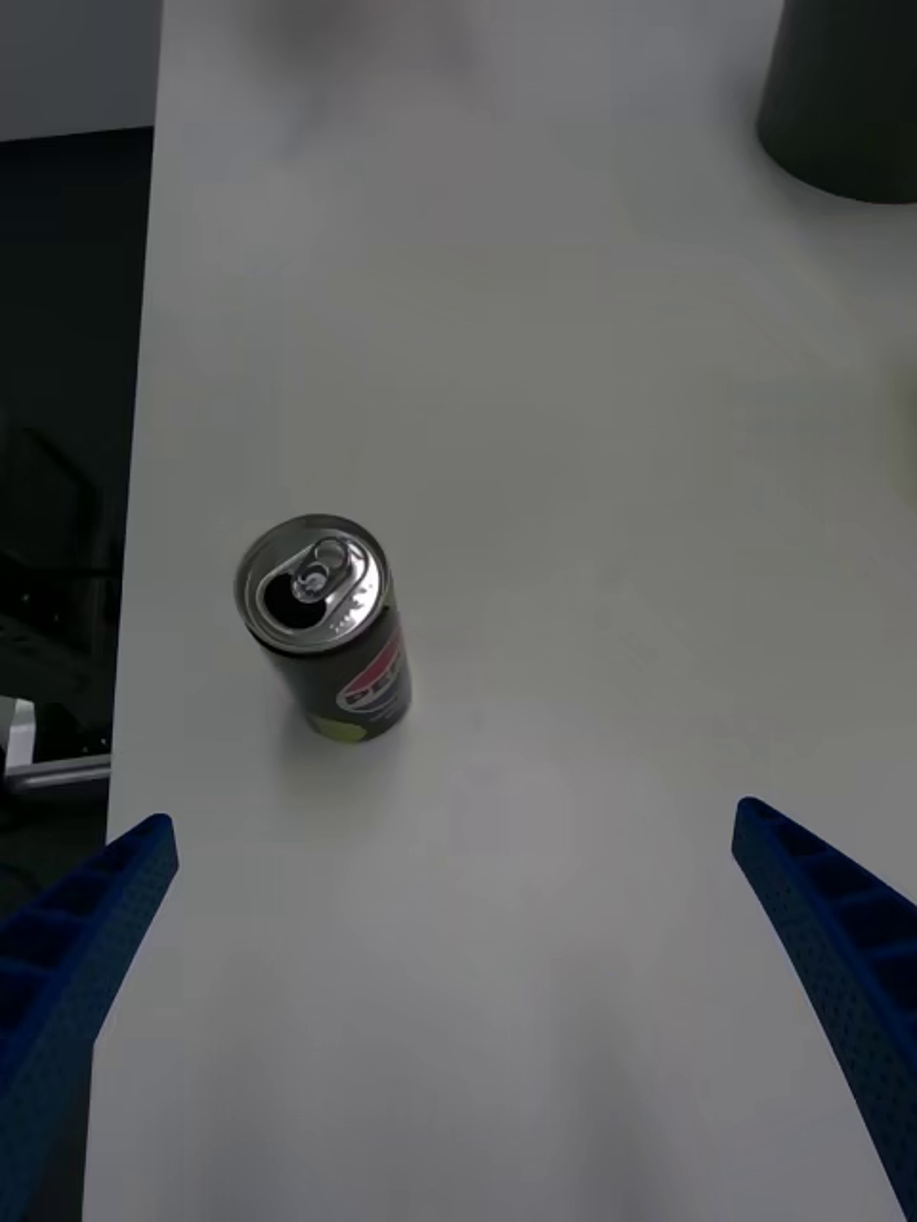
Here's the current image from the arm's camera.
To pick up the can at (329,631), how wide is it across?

4.4 cm, roughly.

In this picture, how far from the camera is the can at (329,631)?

About 24.0 cm.

